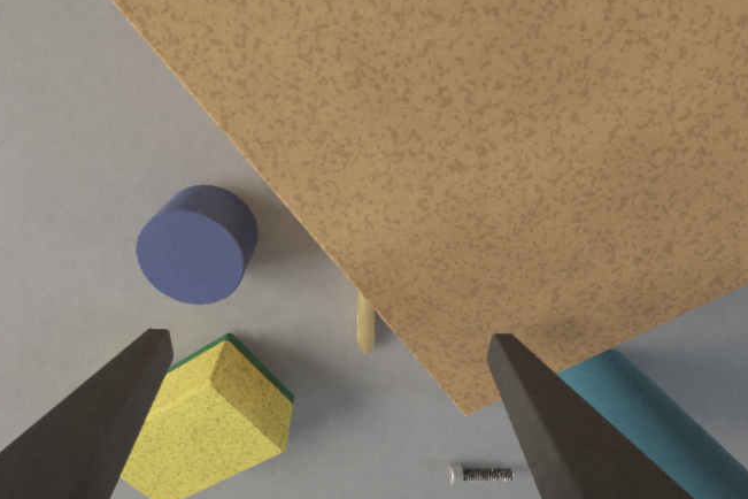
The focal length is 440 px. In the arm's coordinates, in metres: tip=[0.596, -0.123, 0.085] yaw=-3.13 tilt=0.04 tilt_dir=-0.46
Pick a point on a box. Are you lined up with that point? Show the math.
Box: pixel (519, 139)
Spot straight below the gripper: (340, 219)
Gap right in the picture: about 0.049 m
Gap up in the picture: about 0.062 m
Picture right, in the arm's axes = (cos(yaw), sin(yaw)) = (cos(-3.13), sin(-3.13)) = (-1.000, -0.012)
Picture up, in the arm's axes = (-sin(yaw), cos(yaw)) = (0.012, -1.000)
Move = gap right * picture right + gap up * picture up = 0.049 * (-1.000, -0.012) + 0.062 * (0.012, -1.000) = (-0.048, -0.063) m
Goal = tip + move = (0.596, -0.123) + (-0.048, -0.063) = (0.548, -0.186) m
Length of the move = sqrt((-0.048)^2 + (-0.063)^2) = 0.079 m
Lined up (within 0.02 m)? 0.079 >= 0.02, so no
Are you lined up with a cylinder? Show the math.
Cylinder: pixel (198, 245)
Spot straight below the gripper: (340, 219)
Gap right in the picture: about -0.061 m
Gap up in the picture: about 0.000 m
Picture right, in the arm's axes = (cos(yaw), sin(yaw)) = (cos(-3.13), sin(-3.13)) = (-1.000, -0.012)
Picture up, in the arm's axes = (-sin(yaw), cos(yaw)) = (0.012, -1.000)
Move = gap right * picture right + gap up * picture up = -0.061 * (-1.000, -0.012) + 0.000 * (0.012, -1.000) = (0.061, 0.001) m
Goal = tip + move = (0.596, -0.123) + (0.061, 0.001) = (0.657, -0.122) m
Length of the move = sqrt(0.061^2 + 0.001^2) = 0.061 m
Lined up (within 0.02 m)? 0.061 >= 0.02, so no
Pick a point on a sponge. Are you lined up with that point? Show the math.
Sponge: pixel (209, 423)
Spot straight below the gripper: (340, 219)
Gap right in the picture: about -0.065 m
Gap up in the picture: about -0.102 m
Picture right, in the arm's axes = (cos(yaw), sin(yaw)) = (cos(-3.13), sin(-3.13)) = (-1.000, -0.012)
Picture up, in the arm's axes = (-sin(yaw), cos(yaw)) = (0.012, -1.000)
Move = gap right * picture right + gap up * picture up = -0.065 * (-1.000, -0.012) + (-0.102) * (0.012, -1.000) = (0.064, 0.103) m
Goal = tip + move = (0.596, -0.123) + (0.064, 0.103) = (0.660, -0.020) m
Length of the move = sqrt(0.064^2 + 0.103^2) = 0.121 m
Lined up (within 0.02 m)? 0.121 >= 0.02, so no
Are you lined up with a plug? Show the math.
Plug: pixel (365, 324)
Spot straight below the gripper: (340, 219)
Gap right in the picture: about 0.015 m
Gap up in the picture: about -0.057 m
Picture right, in the arm's axes = (cos(yaw), sin(yaw)) = (cos(-3.13), sin(-3.13)) = (-1.000, -0.012)
Picture up, in the arm's axes = (-sin(yaw), cos(yaw)) = (0.012, -1.000)
Move = gap right * picture right + gap up * picture up = 0.015 * (-1.000, -0.012) + (-0.057) * (0.012, -1.000) = (-0.016, 0.057) m
Goal = tip + move = (0.596, -0.123) + (-0.016, 0.057) = (0.580, -0.066) m
Length of the move = sqrt((-0.016)^2 + 0.057^2) = 0.059 m
Lined up (within 0.02 m)? 0.059 >= 0.02, so no
